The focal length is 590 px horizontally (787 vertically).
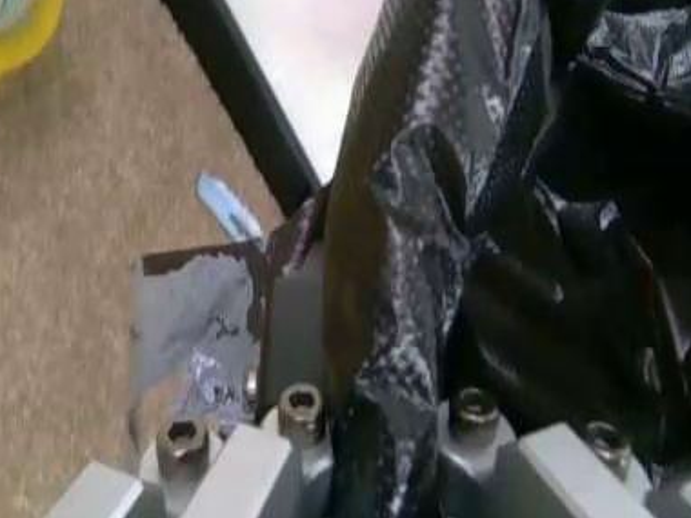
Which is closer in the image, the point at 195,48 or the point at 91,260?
the point at 91,260

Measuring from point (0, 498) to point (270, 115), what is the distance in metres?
0.302

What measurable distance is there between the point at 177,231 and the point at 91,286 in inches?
3.28

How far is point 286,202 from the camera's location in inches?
22.10

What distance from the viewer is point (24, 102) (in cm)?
36.7

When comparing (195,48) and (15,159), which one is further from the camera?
(195,48)

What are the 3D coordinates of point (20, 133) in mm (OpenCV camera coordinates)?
(-211, -61, 365)

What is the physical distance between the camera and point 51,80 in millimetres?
384

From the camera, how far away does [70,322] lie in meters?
0.388

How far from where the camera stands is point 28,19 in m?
0.333

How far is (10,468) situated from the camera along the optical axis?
34.8 cm

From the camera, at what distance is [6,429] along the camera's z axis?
0.348 m

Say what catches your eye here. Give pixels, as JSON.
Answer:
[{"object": "garbage bag", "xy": [595, 97]}]

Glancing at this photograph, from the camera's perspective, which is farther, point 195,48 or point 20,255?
point 195,48

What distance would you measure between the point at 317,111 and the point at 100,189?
0.184 m

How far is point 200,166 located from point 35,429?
20.5cm

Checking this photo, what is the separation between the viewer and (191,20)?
0.469 m

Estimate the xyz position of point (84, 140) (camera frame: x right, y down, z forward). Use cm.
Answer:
(-18.5, -6.3, 40.3)
